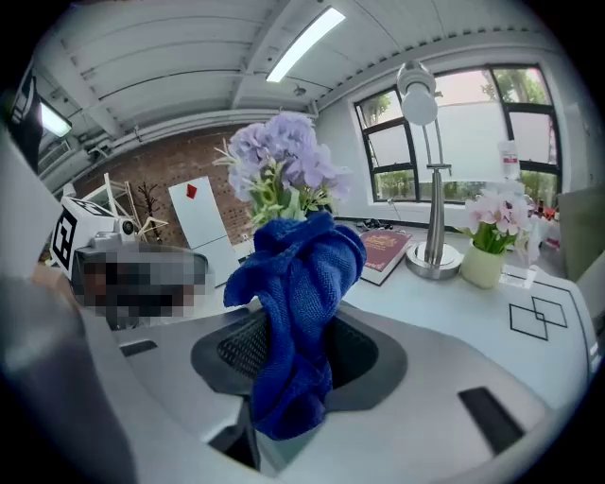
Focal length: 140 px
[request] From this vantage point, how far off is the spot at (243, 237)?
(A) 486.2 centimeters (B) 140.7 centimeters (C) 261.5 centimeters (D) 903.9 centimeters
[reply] C
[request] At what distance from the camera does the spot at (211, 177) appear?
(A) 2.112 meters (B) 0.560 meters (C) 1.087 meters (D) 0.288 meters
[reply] A
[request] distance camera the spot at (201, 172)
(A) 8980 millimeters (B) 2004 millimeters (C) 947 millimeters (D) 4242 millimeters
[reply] B
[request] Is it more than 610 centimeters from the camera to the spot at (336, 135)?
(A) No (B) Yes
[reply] A
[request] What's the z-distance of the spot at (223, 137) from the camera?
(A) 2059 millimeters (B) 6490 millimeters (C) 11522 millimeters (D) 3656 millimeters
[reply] A
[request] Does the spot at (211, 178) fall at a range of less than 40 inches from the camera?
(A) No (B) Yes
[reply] A
